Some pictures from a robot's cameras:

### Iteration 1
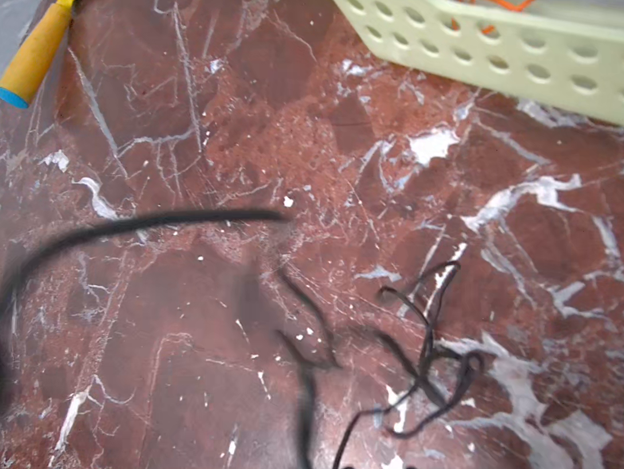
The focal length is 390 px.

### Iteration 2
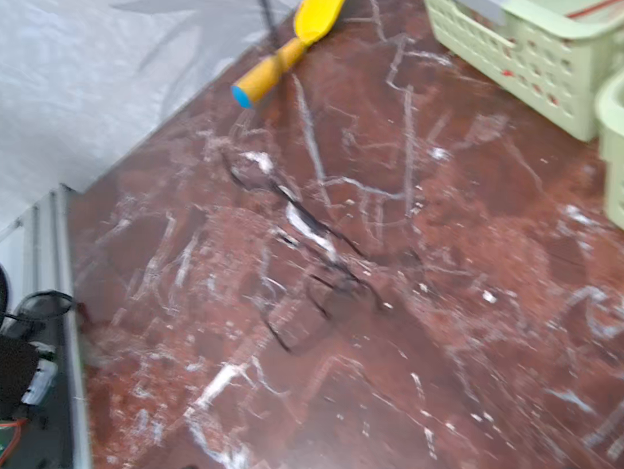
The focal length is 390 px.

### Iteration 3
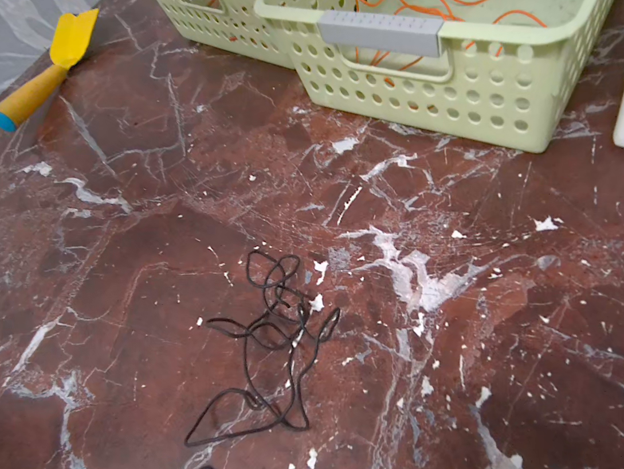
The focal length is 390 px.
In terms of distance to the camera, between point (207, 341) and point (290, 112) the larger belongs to point (290, 112).
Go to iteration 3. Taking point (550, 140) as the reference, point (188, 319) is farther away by 4 cm.
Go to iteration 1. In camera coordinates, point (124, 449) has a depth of 23 cm.
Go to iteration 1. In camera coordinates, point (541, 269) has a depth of 12 cm.
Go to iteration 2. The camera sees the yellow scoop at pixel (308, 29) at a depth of 49 cm.
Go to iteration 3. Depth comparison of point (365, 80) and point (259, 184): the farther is point (259, 184).
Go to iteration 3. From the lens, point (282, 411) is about 21 cm away.
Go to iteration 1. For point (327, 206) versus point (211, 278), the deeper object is point (211, 278).
